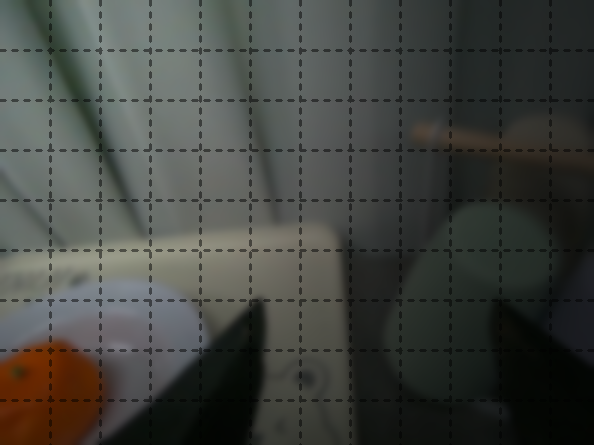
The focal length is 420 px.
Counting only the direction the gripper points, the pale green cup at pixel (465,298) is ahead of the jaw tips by 6.8 cm.
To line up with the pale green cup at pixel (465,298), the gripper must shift right.
